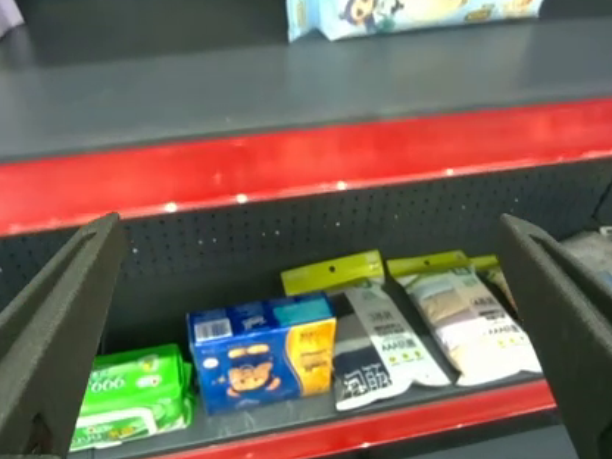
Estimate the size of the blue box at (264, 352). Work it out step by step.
Physical size ≈ 15.7 cm
Edges: (194, 364), (332, 341)
Size in pixels = √((332 - 194)² + (364 - 341)²) = 140 px
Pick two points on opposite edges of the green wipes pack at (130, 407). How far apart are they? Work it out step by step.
Physical size ≈ 9.6 cm
Edges: (121, 354), (136, 437)
Size in pixels = √((136 - 121)² + (437 - 354)²) = 84 px
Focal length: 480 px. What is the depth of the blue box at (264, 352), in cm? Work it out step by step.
Distance = focal length × physical size / size in pixels = 480 × 15.7 / 140 = 53.8 cm
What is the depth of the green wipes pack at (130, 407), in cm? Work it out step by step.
Distance = focal length × physical size / size in pixels = 480 × 9.6 / 84 = 54.9 cm
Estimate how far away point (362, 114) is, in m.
0.30
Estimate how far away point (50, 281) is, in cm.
10.1
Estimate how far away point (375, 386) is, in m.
0.59
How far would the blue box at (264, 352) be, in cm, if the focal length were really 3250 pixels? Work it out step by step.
Distance = focal length × physical size / size in pixels = 3250 × 15.7 / 140 = 364.5 cm
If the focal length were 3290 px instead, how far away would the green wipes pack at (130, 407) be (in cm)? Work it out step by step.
Distance = focal length × physical size / size in pixels = 3290 × 9.6 / 84 = 376.0 cm
